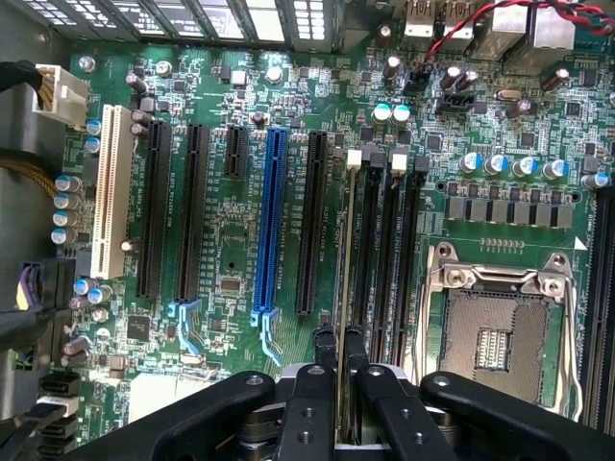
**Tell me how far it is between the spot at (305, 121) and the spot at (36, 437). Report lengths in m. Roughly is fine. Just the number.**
0.22

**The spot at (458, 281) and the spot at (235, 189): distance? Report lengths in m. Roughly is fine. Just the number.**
0.12

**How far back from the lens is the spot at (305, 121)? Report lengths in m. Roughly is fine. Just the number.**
0.19

